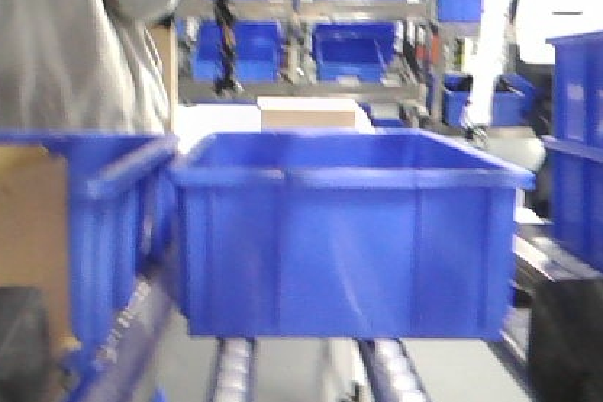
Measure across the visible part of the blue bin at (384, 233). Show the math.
Actual span ~ 32.8 cm
Endpoints: (180, 233), (512, 233)
Apparent span = 512 - 180 = 332 px
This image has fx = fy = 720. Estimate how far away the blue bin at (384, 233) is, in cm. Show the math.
Depth = focal length * actual span / apparent span = 720 * 32.8 / 332 = 71.1 cm
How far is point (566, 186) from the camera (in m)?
0.982
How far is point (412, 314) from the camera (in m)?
0.715
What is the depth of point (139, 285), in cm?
88.4
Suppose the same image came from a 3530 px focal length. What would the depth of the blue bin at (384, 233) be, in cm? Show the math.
Depth = focal length * actual span / apparent span = 3530 * 32.8 / 332 = 348.7 cm
